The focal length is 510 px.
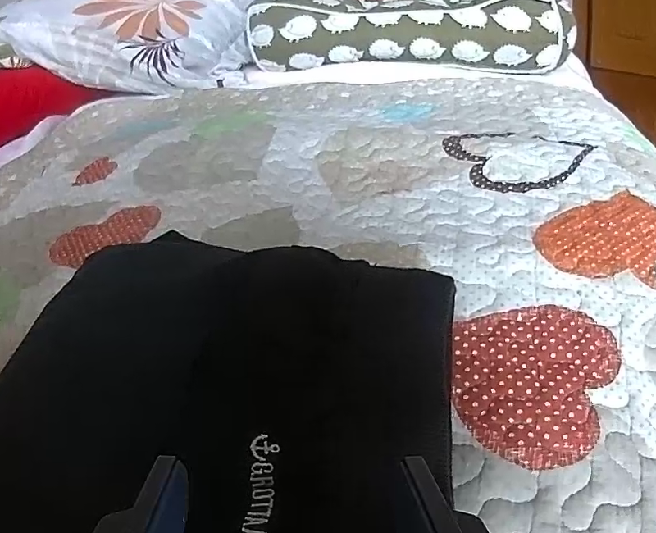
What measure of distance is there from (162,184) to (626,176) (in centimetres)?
36.6

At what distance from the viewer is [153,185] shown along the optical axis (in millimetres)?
406

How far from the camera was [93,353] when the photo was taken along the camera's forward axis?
0.642 ft

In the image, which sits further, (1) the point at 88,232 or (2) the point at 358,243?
(1) the point at 88,232

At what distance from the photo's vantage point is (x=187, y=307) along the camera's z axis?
21.0 centimetres

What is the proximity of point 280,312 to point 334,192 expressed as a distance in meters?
0.177

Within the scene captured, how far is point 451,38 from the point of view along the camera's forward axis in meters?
0.545

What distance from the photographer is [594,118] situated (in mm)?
420

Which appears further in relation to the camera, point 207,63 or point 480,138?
point 207,63

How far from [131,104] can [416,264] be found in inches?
18.90

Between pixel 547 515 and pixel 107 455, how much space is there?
6.36 inches

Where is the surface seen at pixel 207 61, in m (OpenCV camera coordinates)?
(-0.157, -0.287, 0.644)

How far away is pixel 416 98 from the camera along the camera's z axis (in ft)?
1.589

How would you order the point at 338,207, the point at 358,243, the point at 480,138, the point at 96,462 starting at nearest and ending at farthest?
1. the point at 96,462
2. the point at 358,243
3. the point at 338,207
4. the point at 480,138

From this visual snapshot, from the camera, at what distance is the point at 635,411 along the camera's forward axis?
0.183m

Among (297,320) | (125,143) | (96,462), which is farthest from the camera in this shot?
(125,143)

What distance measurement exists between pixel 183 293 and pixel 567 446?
0.175m

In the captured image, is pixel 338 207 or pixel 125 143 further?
pixel 125 143

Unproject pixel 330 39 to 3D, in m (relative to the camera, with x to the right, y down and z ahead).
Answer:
(0.007, -0.278, 0.575)

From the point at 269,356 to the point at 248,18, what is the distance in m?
0.546

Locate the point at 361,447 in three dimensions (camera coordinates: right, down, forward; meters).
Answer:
(0.011, 0.057, 0.153)

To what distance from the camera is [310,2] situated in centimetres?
57.7

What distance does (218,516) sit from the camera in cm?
13.8
